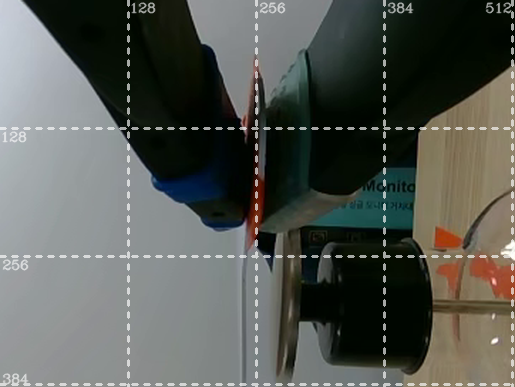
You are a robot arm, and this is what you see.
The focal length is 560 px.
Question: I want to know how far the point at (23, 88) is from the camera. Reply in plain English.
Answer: The depth is 136.9 centimetres.

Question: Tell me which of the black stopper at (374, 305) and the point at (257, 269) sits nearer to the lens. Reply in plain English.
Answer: The black stopper at (374, 305) is in front.

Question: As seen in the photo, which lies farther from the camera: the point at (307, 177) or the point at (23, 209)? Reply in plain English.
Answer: The point at (23, 209) lies farther out.

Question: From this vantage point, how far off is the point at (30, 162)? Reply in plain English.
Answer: Looks like 122.9 centimetres.

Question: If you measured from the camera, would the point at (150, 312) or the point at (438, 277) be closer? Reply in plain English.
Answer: The nearer one is the point at (438, 277).

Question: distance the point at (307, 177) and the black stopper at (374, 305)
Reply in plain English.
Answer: Straight line: 6.5 centimetres.

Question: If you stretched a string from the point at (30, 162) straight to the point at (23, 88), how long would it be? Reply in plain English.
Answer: roughly 25.2 centimetres

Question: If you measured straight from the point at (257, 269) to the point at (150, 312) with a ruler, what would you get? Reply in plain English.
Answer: Roughly 22.8 centimetres.

